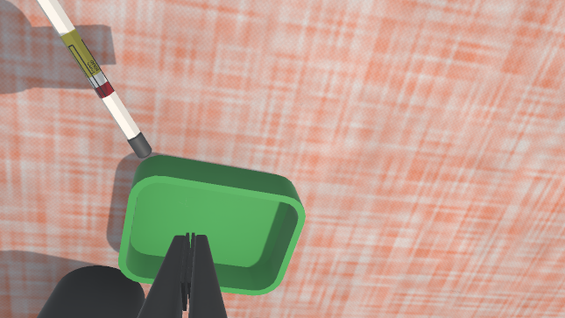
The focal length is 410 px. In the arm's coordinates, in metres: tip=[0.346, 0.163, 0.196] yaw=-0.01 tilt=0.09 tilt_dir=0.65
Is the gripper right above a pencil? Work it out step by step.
Pencil: at (71, 38)
Where the gripper would land: (191, 112)
Offset right in the image ≈ -0.051 m
Offset up in the image ≈ 0.041 m
Image right, in the arm's axes = (cos(yaw), sin(yaw)) = (cos(-0.01), sin(-0.01)) = (1.000, -0.010)
Image up, in the arm's axes = (-sin(yaw), cos(yaw)) = (0.010, 1.000)
Move = offset right * image right + offset up * image up = -0.051 * (1.000, -0.010) + 0.041 * (0.010, 1.000) = (-0.051, 0.042) m
Target = tip + move = (0.346, 0.163) + (-0.051, 0.042) = (0.295, 0.205) m
Distance to move = sqrt((-0.051)^2 + 0.042^2) = 0.066 m
Lined up (within 0.02 m)? 0.066 >= 0.02, so no
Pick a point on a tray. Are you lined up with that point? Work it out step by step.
Tray: at (227, 220)
Where the gripper would land: (191, 112)
Offset right in the image ≈ 0.019 m
Offset up in the image ≈ -0.068 m
Image right, in the arm's axes = (cos(yaw), sin(yaw)) = (cos(-0.01), sin(-0.01)) = (1.000, -0.010)
Image up, in the arm's axes = (-sin(yaw), cos(yaw)) = (0.010, 1.000)
Move = offset right * image right + offset up * image up = 0.019 * (1.000, -0.010) + (-0.068) * (0.010, 1.000) = (0.018, -0.068) m
Target = tip + move = (0.346, 0.163) + (0.018, -0.068) = (0.364, 0.095) m
Distance to move = sqrt(0.018^2 + (-0.068)^2) = 0.070 m
Lined up (within 0.02 m)? 0.070 >= 0.02, so no
